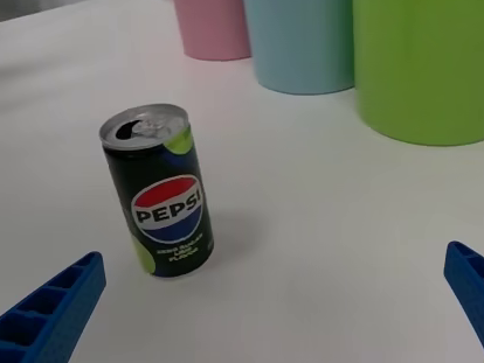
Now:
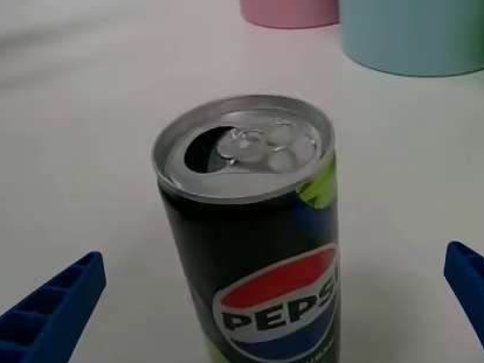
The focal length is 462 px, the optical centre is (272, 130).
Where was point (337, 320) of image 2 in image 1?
[205, 225]
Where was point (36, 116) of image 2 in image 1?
[22, 130]
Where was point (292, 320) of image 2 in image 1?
[173, 215]
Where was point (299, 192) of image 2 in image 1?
[165, 144]
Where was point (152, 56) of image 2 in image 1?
[111, 84]
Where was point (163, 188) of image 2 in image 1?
[104, 146]
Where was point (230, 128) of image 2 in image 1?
[140, 120]
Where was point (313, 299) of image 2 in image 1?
[183, 204]
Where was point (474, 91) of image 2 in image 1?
[338, 104]
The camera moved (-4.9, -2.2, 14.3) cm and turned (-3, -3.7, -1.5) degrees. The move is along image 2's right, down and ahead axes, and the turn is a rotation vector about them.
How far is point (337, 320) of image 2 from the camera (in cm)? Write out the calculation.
Match in image 1: (205, 225)
Lens distortion: small
Without the rotation = (205, 225) rotated by (3, 3.7, 1.5) degrees = (234, 198)
Disparity in y = 198 - 320 = -122 px
Pixels from centre = 198 - 130 = 68 px
Depth = (focal length * move down - pixels from centre * move ahead) / disparity = (462 * (-2.2) - 68 * 14.3) / (-122) = (-1016.4 - 972.4) / (-122) = -1988.8 / (-122) = 16.3 cm
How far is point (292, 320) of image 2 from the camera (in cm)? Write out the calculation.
Match in image 1: (173, 215)
Lens distortion: small
Without the rotation = (173, 215) rotated by (3, 3.7, 1.5) degrees = (203, 187)
Disparity in y = 187 - 320 = -133 px
Pixels from centre = 187 - 130 = 57 px
Depth = (focal length * move down - pixels from centre * move ahead) / disparity = (462 * (-2.2) - 57 * 14.3) / (-133) = (-1016.4 - 815.1) / (-133) = -1831.5 / (-133) = 13.8 cm
